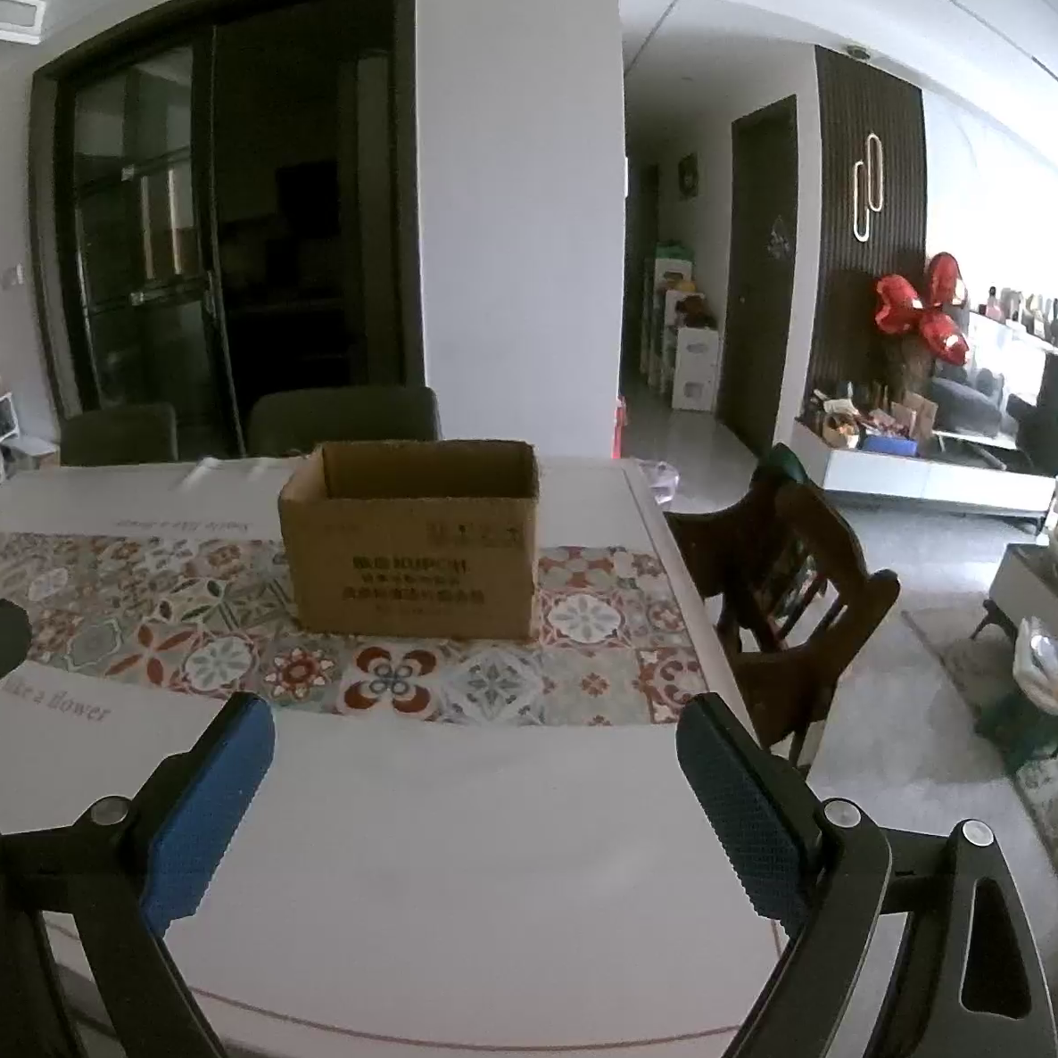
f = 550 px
Side to side, the width of the box is about 22.9 centimeters.
Between the box and the wooden chair, the one that lies farther from the camera is the wooden chair.
Relative to the camera, the runner sits at a depth of 53.3 centimeters.
